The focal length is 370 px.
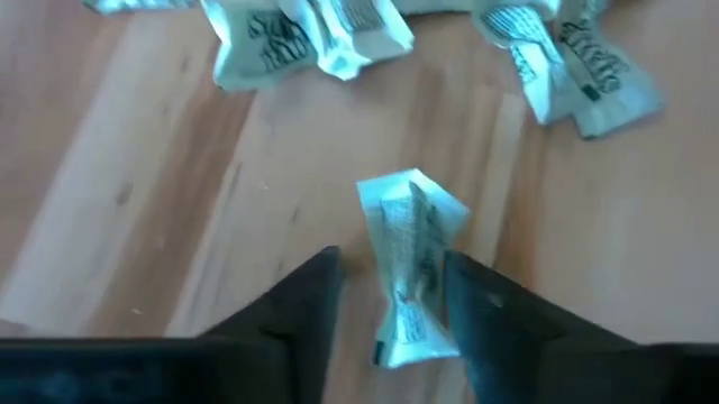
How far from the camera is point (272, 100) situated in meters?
0.115

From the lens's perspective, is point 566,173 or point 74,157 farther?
point 566,173

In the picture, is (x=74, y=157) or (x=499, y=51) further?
(x=499, y=51)

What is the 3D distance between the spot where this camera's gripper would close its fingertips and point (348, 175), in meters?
0.033

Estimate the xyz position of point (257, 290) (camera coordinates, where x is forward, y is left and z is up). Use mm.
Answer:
(107, 31, -25)

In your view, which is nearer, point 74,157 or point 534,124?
point 74,157

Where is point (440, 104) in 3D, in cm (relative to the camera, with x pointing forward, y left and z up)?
(12.3, -2.7, 3.4)

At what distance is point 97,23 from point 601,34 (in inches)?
6.84

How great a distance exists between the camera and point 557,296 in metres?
0.119

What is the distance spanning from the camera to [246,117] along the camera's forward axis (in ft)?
0.372

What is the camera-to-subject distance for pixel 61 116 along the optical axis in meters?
0.106

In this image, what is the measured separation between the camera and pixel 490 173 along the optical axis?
12.2 cm

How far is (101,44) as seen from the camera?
0.362 feet

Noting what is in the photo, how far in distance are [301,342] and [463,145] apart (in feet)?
0.275

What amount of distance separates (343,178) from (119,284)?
7.1cm

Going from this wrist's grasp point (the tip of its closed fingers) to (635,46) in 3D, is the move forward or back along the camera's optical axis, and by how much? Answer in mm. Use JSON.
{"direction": "forward", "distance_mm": 28}

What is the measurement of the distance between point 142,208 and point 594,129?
0.496 ft

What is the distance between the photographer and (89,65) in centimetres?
10.9

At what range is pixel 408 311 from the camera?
10.5cm

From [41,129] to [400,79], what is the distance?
110mm

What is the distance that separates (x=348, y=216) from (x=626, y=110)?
0.353 ft

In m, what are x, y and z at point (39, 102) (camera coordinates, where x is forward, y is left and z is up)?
(0.105, 0.094, 0.030)

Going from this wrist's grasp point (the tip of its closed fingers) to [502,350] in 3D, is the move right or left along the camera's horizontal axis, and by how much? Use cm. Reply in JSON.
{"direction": "right", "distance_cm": 1.9}

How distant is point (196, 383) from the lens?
0.036 m

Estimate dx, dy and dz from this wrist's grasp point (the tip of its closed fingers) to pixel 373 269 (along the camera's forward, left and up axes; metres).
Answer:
(0.003, 0.007, -0.001)
